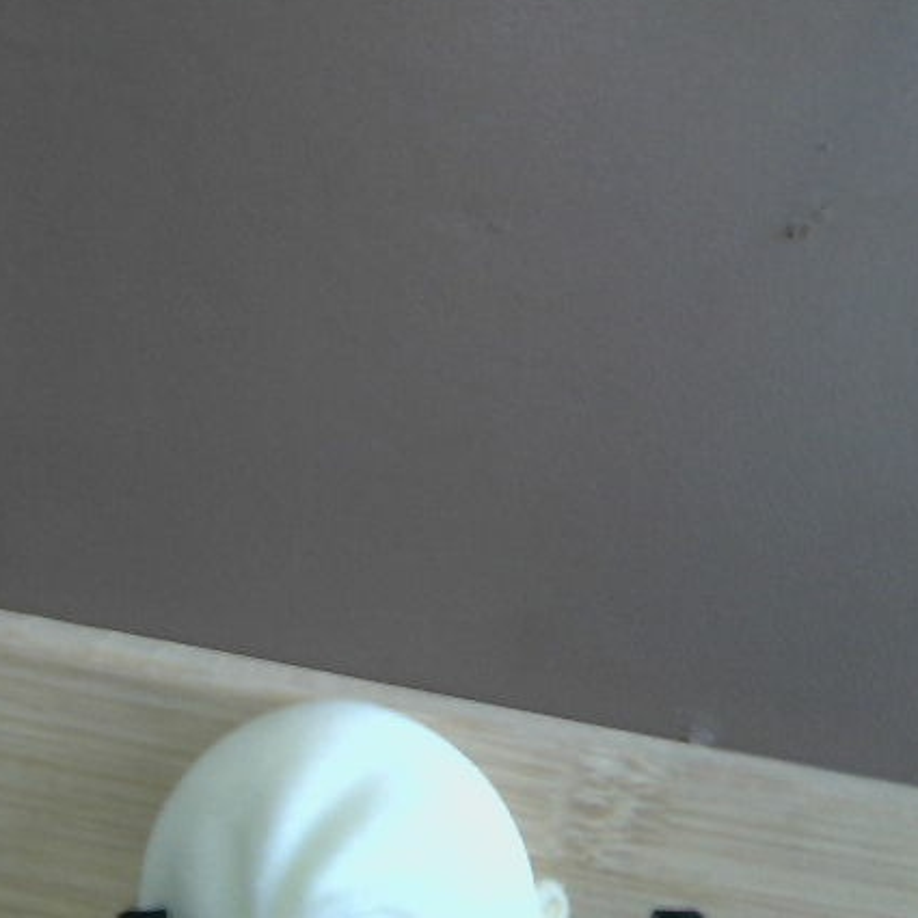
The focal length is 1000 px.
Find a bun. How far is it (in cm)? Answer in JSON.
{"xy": [342, 813], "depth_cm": 13.8}
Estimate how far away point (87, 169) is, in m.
0.192
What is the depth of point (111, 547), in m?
0.188
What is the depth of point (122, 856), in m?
0.168
